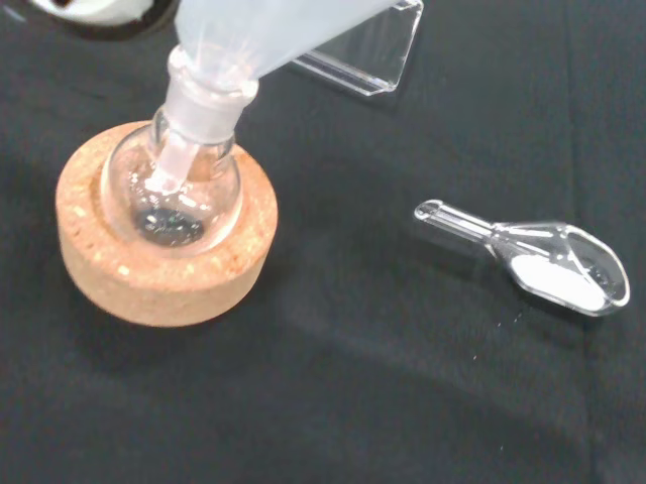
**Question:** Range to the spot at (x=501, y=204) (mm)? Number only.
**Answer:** 322

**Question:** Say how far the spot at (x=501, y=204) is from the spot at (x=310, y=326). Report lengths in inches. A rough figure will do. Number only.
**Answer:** 5

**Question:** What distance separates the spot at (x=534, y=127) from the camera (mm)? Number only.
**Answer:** 368

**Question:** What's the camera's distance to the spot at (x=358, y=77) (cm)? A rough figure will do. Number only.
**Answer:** 34

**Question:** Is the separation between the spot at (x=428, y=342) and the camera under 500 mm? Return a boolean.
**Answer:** True

